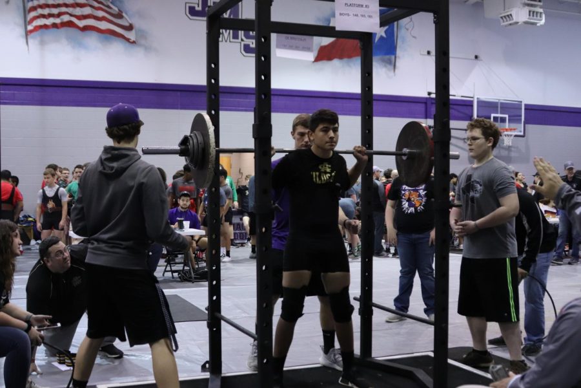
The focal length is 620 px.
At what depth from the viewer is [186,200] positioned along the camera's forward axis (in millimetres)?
7742

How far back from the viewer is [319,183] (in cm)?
335

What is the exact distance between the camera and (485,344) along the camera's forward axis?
3.94m

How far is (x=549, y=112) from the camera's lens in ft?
53.6

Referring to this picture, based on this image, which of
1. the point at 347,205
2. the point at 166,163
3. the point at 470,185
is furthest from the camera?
the point at 166,163

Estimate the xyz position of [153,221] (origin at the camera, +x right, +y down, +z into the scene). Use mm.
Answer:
(-618, 124, 2795)

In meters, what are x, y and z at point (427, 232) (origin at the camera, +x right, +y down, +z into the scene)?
(1.15, 0.32, 5.21)

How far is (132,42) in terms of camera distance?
12.5 metres

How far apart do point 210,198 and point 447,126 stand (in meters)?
1.41

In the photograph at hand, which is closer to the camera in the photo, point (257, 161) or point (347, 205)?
point (257, 161)

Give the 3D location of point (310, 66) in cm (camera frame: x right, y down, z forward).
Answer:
(44, -287, 1400)

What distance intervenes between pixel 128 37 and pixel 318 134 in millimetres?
10138

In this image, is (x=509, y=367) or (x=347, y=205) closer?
(x=509, y=367)

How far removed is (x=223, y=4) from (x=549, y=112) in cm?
1476

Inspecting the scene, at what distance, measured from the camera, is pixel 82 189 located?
2.98 m

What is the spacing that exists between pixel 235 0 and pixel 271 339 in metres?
1.77

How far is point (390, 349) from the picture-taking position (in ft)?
14.8

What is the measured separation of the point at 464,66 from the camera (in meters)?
15.5

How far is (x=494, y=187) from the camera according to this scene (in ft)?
12.1

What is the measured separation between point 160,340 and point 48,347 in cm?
184

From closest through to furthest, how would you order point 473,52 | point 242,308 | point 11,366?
point 11,366, point 242,308, point 473,52

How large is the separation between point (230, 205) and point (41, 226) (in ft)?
9.74

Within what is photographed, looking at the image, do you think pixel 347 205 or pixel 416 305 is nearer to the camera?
pixel 416 305
